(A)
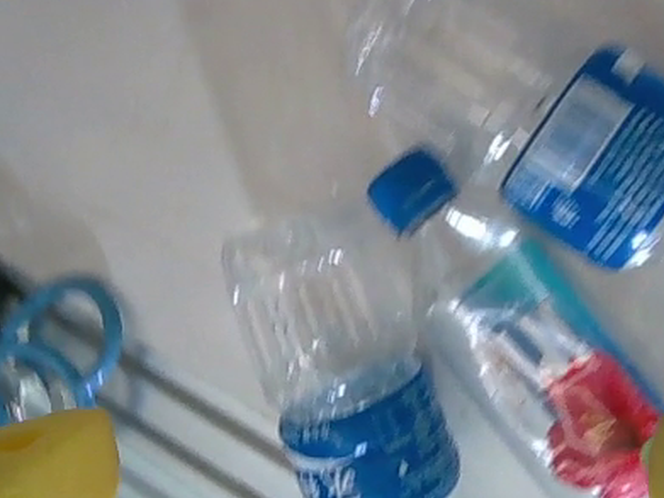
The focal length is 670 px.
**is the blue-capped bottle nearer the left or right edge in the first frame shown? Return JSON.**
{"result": "right"}

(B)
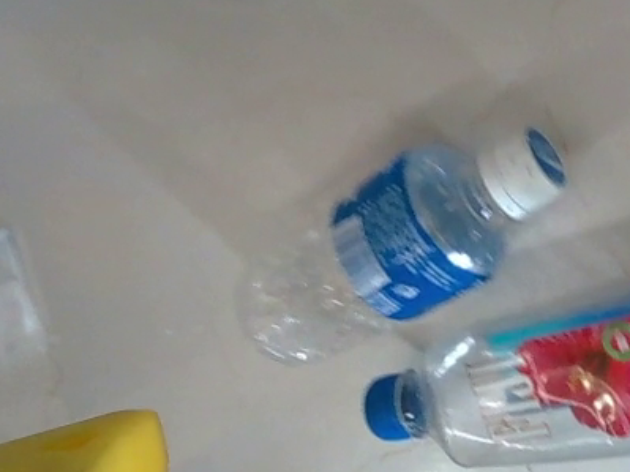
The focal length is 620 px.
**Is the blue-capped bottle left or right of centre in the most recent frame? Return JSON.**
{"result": "right"}

